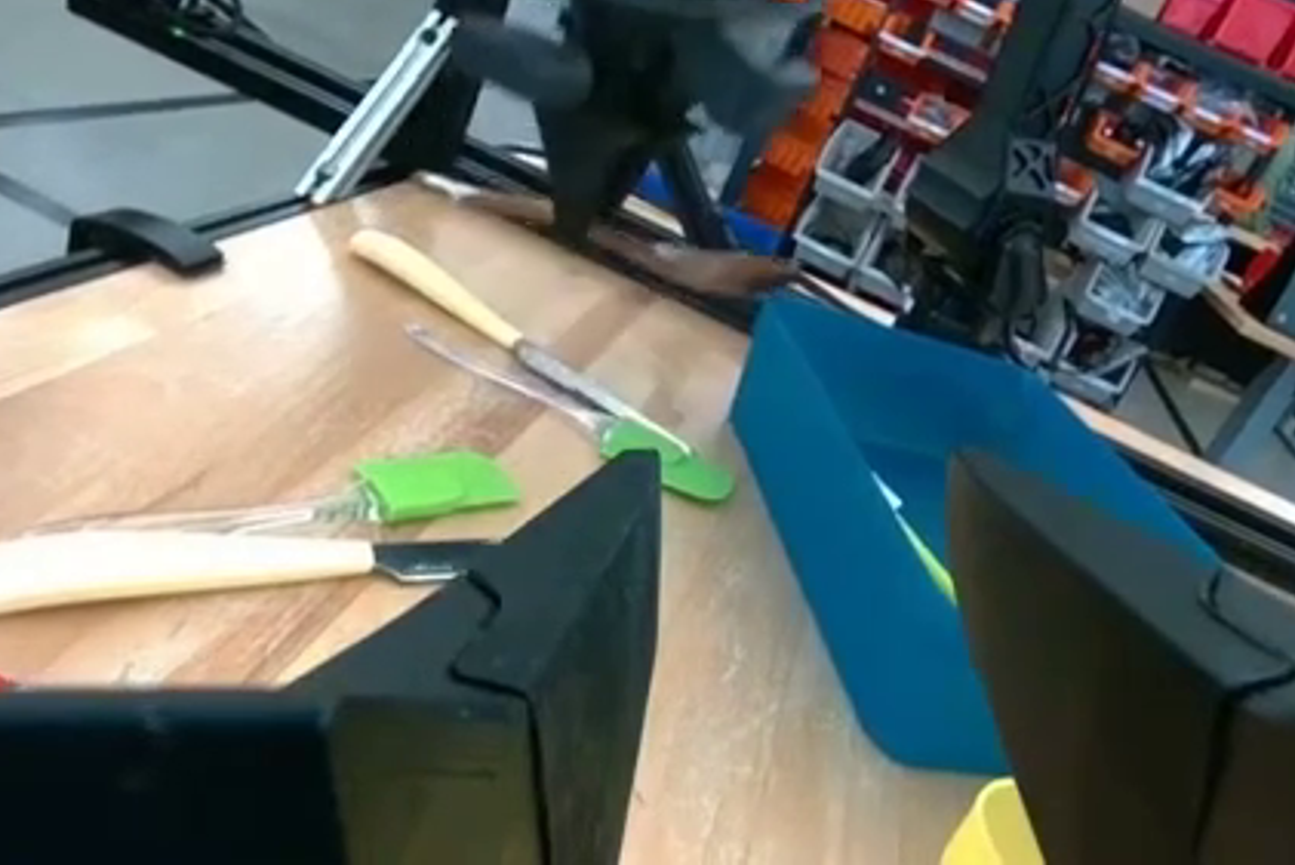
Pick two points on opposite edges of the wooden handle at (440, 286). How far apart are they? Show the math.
Actual span ≈ 10.8 cm
Edges: (358, 234), (522, 338)
Apparent span = sqrt((522 - 358)^2 + (338 - 234)^2) = 194 px
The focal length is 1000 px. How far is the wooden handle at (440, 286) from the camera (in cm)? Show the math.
Distance from the camera = focal length * actual span / apparent span = 1000 * 10.8 / 194 = 55.7 cm
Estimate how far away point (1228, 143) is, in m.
2.022
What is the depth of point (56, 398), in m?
0.349
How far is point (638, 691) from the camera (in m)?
0.089
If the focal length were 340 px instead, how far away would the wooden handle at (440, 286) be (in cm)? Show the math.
Distance from the camera = focal length * actual span / apparent span = 340 * 10.8 / 194 = 18.9 cm
